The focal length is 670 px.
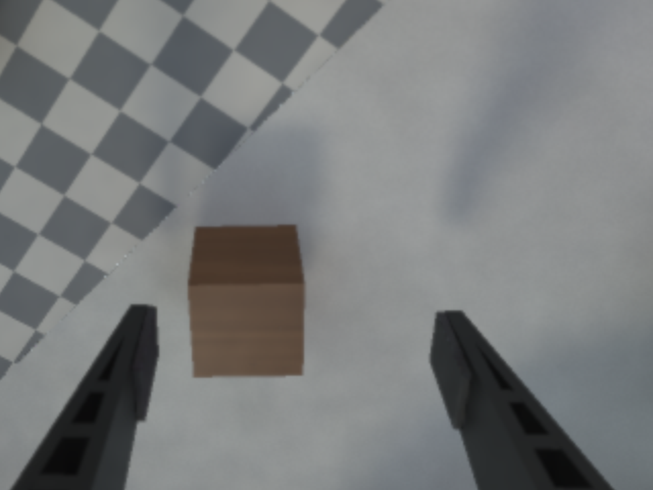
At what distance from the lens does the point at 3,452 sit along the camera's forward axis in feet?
0.657

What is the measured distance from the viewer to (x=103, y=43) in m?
0.141

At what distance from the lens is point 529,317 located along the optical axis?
0.634 feet

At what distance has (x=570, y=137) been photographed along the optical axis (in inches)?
6.54

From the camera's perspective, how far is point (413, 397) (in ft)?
0.670

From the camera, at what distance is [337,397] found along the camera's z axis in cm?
20.2

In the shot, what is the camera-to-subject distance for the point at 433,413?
208 millimetres

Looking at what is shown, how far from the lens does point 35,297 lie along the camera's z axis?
174 mm
